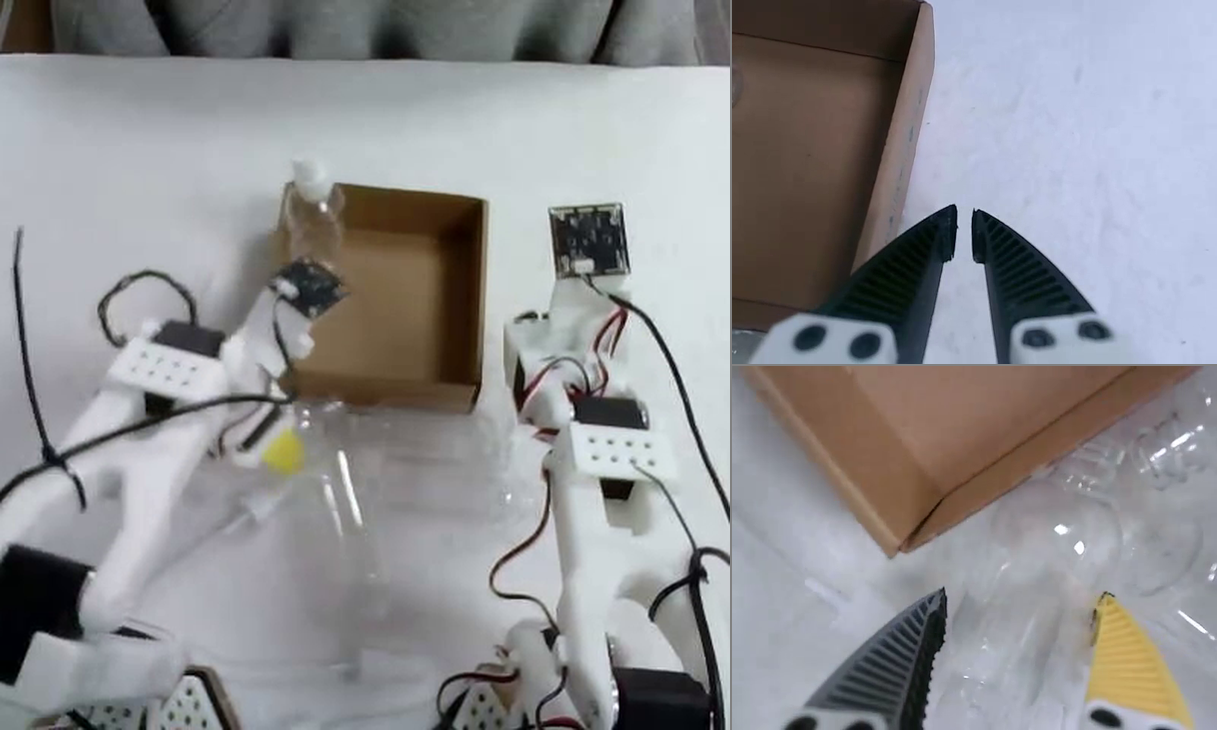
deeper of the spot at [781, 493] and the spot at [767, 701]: The spot at [767, 701].
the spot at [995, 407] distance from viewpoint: 13 centimeters.
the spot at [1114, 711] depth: 8 centimeters.
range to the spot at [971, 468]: 13 centimeters.
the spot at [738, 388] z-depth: 12 centimeters.
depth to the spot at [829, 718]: 7 centimeters.
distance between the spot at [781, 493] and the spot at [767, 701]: 10 centimeters.
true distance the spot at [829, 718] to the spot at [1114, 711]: 6 centimeters.
